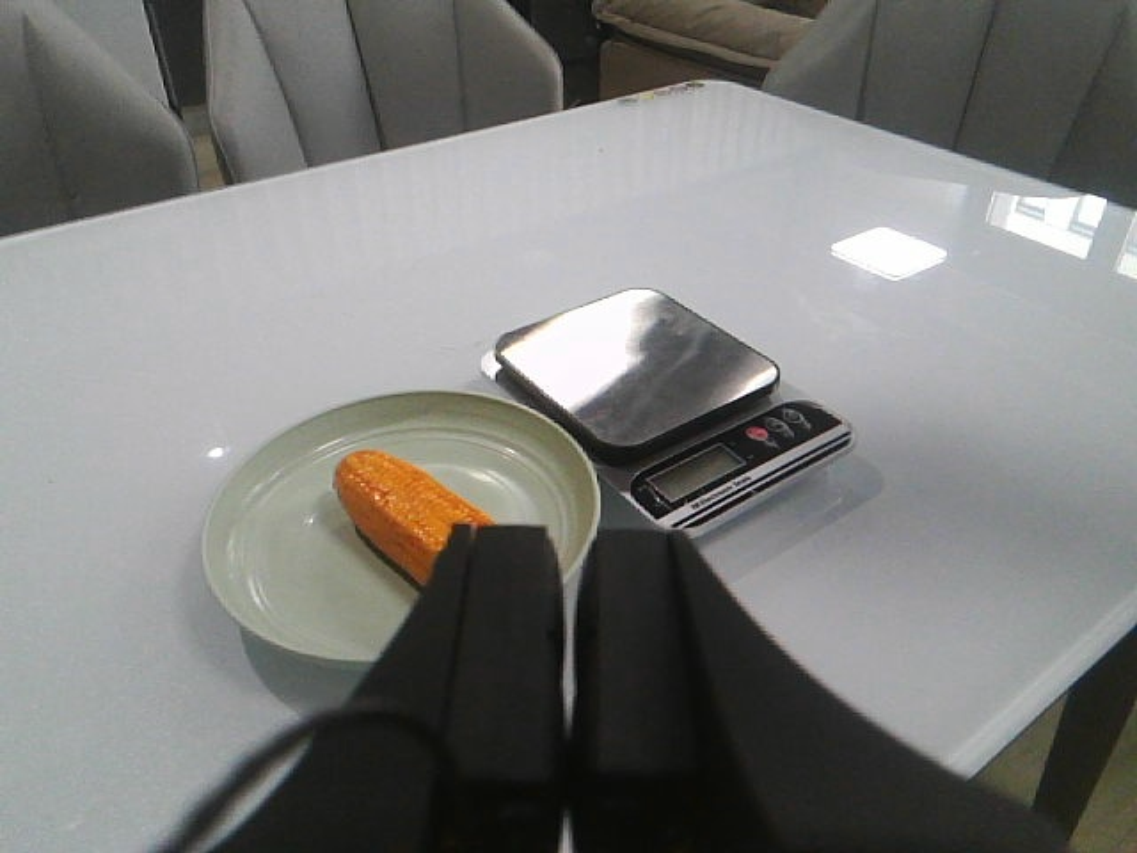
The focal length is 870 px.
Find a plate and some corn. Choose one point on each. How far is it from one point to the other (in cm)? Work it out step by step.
Plate: pixel (294, 573), depth ≈ 43.3 cm
Corn: pixel (400, 507), depth ≈ 42.0 cm
Offset across the image ≈ 6.5 cm
Depth offset = 43.3 - 42.0 = 1.3 cm
Distance = √(offset across the image² + depth offset²) = √(6.5² + 1.3²) = 6.6 cm
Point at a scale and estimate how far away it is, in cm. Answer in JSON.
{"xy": [684, 418], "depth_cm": 49.1}
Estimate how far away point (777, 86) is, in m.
1.107
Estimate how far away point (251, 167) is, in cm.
106.3
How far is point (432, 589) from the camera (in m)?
0.097
